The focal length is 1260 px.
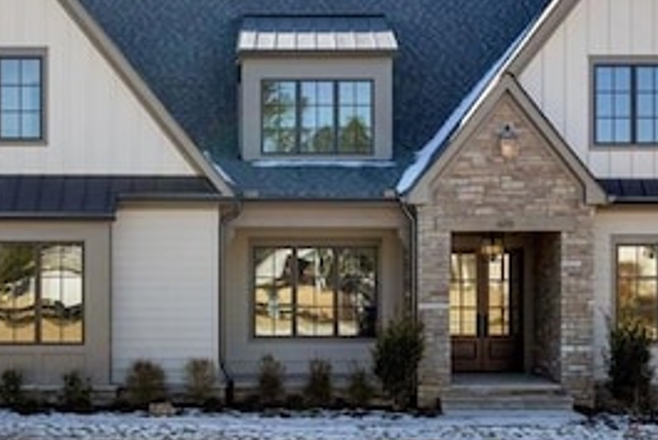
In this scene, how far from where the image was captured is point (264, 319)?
21576mm

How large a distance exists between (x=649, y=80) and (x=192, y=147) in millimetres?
7579

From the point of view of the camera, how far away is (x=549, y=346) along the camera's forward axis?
803 inches

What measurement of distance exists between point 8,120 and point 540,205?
27.8 feet

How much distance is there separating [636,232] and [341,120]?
5.36m

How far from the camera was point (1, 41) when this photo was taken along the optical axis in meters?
20.0

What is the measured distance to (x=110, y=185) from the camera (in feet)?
65.0

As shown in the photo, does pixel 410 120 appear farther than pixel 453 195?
Yes

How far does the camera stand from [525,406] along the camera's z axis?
1923cm

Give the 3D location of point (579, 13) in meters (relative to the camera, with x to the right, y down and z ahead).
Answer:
(4.09, -3.35, 20.87)

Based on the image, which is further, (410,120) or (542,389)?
(410,120)

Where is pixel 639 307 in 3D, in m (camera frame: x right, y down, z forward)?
(5.06, 1.42, 20.62)

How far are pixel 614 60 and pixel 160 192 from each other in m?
7.71

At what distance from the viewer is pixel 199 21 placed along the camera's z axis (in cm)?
2413

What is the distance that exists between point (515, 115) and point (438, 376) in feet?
13.5

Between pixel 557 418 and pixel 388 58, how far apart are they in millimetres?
7130

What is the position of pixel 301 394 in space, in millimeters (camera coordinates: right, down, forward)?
(-427, 2719, 19592)

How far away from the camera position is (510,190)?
19.4 m

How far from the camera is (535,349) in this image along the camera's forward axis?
21.5m

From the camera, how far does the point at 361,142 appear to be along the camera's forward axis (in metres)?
22.0
